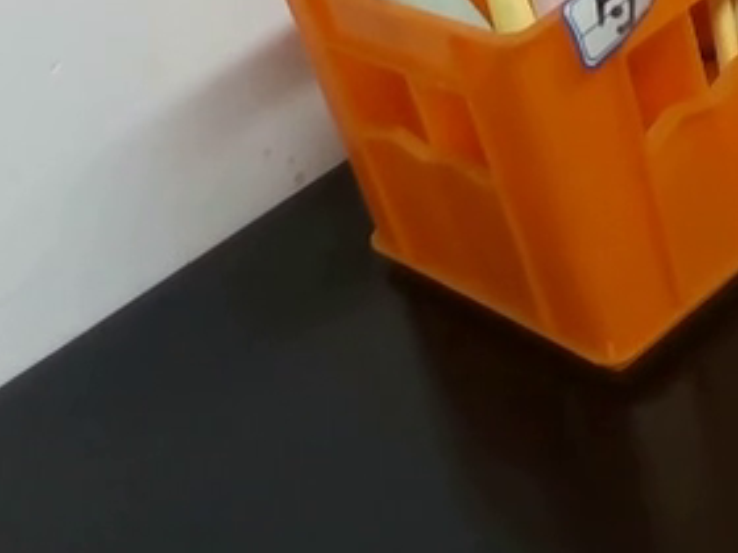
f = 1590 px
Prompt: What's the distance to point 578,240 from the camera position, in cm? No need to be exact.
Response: ~50 cm

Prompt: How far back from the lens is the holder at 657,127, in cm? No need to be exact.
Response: ~50 cm

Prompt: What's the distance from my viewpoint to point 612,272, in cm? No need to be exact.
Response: ~51 cm

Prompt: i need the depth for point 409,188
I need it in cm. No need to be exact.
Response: ~57 cm

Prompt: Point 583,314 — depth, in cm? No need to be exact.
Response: ~52 cm

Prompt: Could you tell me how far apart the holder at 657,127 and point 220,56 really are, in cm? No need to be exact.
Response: ~21 cm

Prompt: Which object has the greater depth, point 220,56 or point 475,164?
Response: point 220,56

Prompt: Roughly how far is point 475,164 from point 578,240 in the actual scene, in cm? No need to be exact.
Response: ~4 cm

